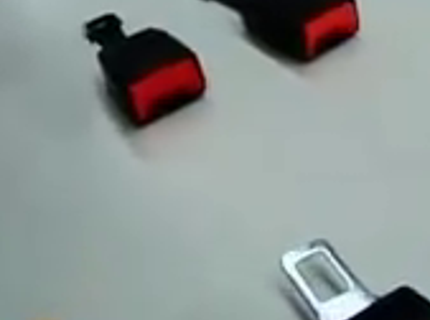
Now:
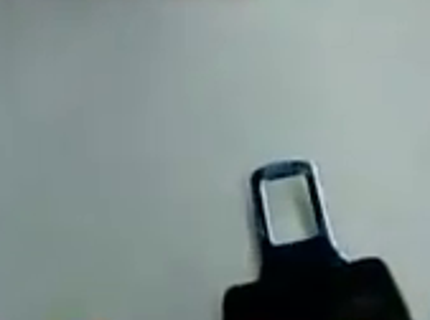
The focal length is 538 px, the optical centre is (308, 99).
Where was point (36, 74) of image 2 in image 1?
[38, 233]
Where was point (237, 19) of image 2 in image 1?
[207, 152]
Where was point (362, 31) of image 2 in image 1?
[314, 139]
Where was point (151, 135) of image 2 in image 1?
[173, 259]
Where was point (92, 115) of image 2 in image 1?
[110, 256]
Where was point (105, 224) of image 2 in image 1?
out of view
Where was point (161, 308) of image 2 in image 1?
out of view
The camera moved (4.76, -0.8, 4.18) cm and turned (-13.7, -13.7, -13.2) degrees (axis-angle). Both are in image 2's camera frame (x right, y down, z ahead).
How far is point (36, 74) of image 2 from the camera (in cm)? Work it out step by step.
Same point in image 1: (38, 233)
Lens distortion: too large to triangulate
Estimated depth ≈ 22.5 cm
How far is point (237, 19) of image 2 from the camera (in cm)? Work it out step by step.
Same point in image 1: (207, 152)
Lens distortion: small
With the camera's turn undone = (207, 152) rotated by (13.7, 13.7, 13.2) degrees = (342, 14)
Parallax in x = 342 - 237 = 105 px
Pixels from centre = 342 - 308 = 34 px
Depth = (focal length * move right - pixels from centre * move ahead) / parallax = (538 * 4.76 - 34 * 4.18) / 105 = (2560.88 - 142.12) / 105 = 2418.76 / 105 = 23.0 cm
